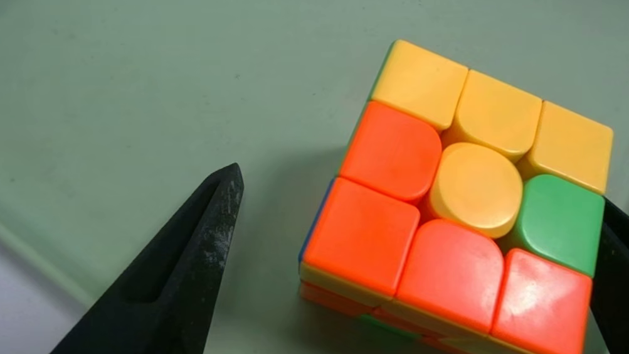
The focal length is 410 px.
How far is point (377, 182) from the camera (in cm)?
7.8
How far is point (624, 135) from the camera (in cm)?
16.1
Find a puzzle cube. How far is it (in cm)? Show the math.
Position in the image: (449, 252)
Endpoints: (342, 164), (594, 266)
Size in the image = sqrt((594 - 342)**2 + (266 - 164)**2) = 272 px
Physical size ~ 5.4 cm
Distance from the camera = focal length * physical size / size in the image = 410 * 5.4 / 272 = 8.1 cm
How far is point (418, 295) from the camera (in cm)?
7.2
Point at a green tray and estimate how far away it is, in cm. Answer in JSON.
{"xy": [153, 73], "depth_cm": 14.0}
